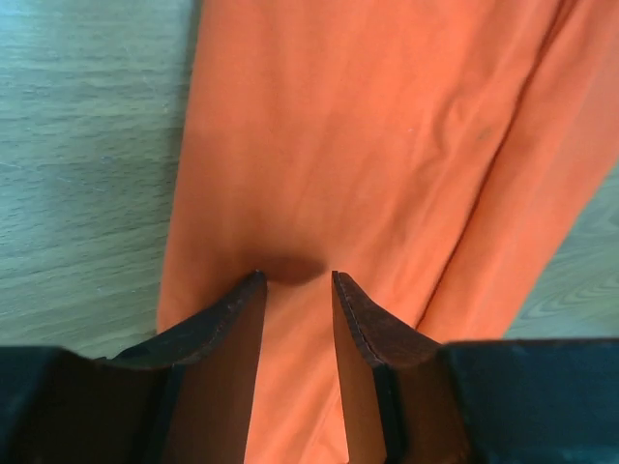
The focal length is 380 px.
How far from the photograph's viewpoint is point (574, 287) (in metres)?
0.282

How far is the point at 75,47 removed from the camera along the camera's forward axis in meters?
0.093

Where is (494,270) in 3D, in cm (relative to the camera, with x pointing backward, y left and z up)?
(-19.0, -9.2, -1.6)

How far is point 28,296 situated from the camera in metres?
0.118

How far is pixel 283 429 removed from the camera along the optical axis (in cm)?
19.7

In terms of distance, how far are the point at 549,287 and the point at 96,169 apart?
0.284 meters

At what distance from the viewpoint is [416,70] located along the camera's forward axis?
12.7cm

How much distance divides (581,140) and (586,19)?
0.193ft

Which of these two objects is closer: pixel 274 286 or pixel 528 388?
pixel 528 388

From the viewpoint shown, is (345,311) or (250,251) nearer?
(345,311)

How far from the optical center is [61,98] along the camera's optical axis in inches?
3.83

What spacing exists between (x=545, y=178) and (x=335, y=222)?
4.50 inches

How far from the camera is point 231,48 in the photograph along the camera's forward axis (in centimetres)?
9.9

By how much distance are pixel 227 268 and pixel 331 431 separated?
0.461ft

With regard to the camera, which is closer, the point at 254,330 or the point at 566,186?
the point at 254,330

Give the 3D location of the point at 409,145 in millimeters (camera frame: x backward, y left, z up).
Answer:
(-142, -36, 34)

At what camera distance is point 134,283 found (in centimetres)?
13.1

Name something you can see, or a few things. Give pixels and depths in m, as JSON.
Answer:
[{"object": "cloth", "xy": [387, 145], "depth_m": 0.137}]
